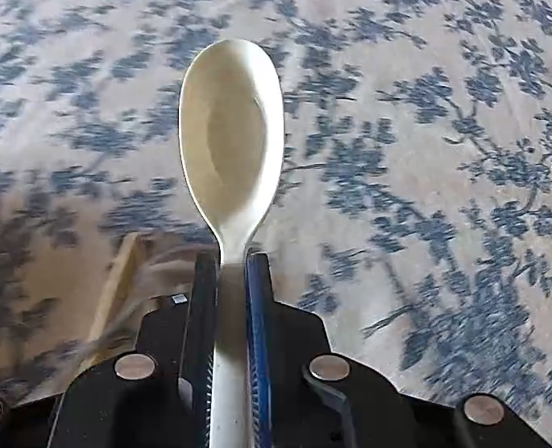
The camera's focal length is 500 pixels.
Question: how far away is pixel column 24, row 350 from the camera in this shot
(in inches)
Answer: about 7.5in

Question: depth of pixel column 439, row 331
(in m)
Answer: about 0.195m

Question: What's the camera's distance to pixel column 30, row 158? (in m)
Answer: about 0.258m

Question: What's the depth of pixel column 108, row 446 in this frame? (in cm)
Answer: about 6.4cm

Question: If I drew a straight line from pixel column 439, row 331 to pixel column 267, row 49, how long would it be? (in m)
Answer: about 0.208m

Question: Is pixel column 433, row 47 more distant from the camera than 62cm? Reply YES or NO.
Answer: NO

